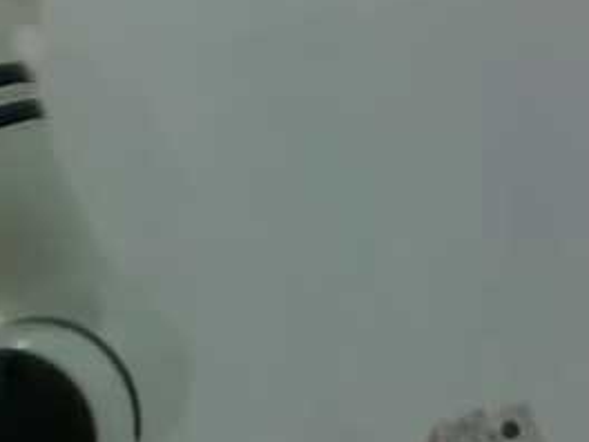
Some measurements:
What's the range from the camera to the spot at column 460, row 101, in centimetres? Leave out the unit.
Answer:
72.4
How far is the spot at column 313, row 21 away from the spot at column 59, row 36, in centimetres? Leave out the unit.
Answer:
14.3
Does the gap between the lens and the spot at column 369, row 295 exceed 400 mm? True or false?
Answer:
True
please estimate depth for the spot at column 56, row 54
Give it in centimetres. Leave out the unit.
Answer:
76.3
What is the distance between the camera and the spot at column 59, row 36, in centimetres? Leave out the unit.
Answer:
76.2
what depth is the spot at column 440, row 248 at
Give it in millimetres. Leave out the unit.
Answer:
720
